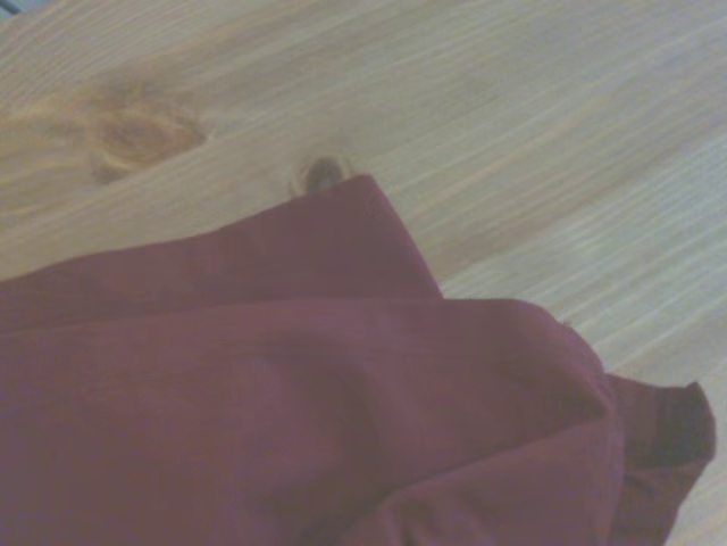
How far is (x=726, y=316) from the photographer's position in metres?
0.194

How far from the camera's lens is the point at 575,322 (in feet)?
0.633

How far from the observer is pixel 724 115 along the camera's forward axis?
0.733ft
